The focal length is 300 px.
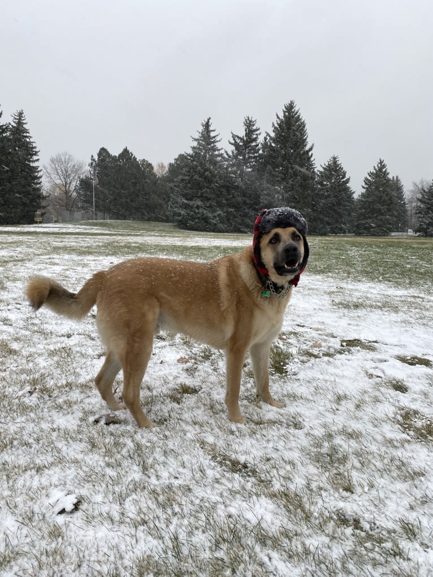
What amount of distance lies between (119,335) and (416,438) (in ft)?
8.83

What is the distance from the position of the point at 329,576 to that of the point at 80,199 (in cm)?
7405

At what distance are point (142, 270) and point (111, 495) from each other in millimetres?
1824

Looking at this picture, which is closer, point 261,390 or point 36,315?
point 261,390

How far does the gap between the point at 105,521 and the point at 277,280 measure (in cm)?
226

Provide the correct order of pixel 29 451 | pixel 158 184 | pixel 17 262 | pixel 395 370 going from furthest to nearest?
pixel 158 184, pixel 17 262, pixel 395 370, pixel 29 451

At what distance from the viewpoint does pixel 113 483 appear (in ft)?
6.57

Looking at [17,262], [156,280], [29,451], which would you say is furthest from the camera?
[17,262]

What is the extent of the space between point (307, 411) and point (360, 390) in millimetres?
784

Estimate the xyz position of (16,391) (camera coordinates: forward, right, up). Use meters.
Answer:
(3.03, -2.03, -1.05)

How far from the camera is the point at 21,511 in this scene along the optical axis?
1.78 m

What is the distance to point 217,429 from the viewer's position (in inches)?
104

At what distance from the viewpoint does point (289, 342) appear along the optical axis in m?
4.68

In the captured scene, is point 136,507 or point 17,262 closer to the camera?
point 136,507

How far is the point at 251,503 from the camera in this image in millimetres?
1868

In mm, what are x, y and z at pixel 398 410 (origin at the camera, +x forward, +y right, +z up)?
(2879, 1754, -1178)

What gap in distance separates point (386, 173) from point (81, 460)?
6369 centimetres

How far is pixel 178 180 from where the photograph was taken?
4653 centimetres

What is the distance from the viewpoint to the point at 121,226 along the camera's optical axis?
41469 millimetres

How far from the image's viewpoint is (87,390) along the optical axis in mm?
3182

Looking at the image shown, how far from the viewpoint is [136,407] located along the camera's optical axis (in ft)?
9.02

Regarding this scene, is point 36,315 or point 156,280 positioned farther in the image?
point 36,315

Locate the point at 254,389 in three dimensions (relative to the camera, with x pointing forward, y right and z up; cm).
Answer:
(345, 44, -117)
